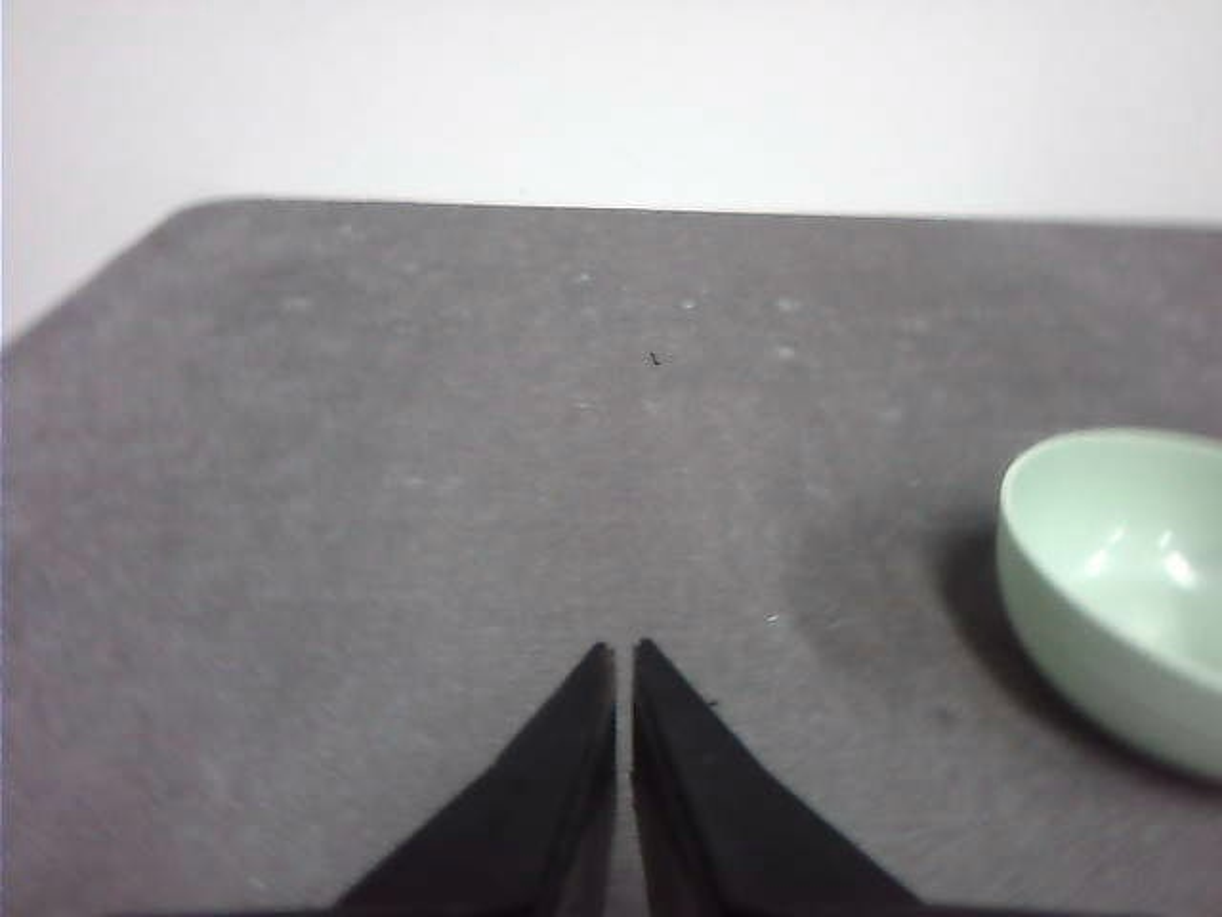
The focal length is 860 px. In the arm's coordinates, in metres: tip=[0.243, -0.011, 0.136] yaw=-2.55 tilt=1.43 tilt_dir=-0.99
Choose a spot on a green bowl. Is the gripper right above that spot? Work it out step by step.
Green bowl: at (1110, 533)
Going straight down, the gripper lands: below the image
Error right in the image ≈ 0.180 m
Error up in the image ≈ 0.173 m
Image right, in the arm's axes = (cos(yaw), sin(yaw)) = (cos(-2.55), sin(-2.55)) = (-0.830, -0.558)
Image up, in the arm's axes = (-sin(yaw), cos(yaw)) = (0.558, -0.830)
Move = error right * image right + error up * image up = 0.180 * (-0.830, -0.558) + 0.173 * (0.558, -0.830) = (-0.053, -0.244) m
Goal = tip + move = (0.243, -0.011) + (-0.053, -0.244) = (0.190, -0.255) m
Distance to move = sqrt((-0.053)^2 + (-0.244)^2) = 0.250 m
Lined up (within 0.02 m)? 0.250 >= 0.02, so no
